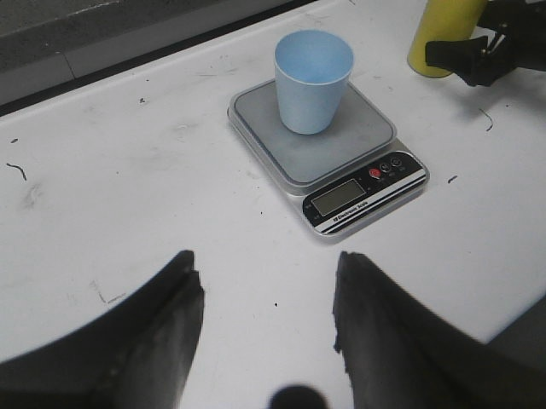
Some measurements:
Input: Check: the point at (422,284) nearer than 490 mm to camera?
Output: yes
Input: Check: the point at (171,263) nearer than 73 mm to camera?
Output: no
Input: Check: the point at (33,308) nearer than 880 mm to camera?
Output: yes
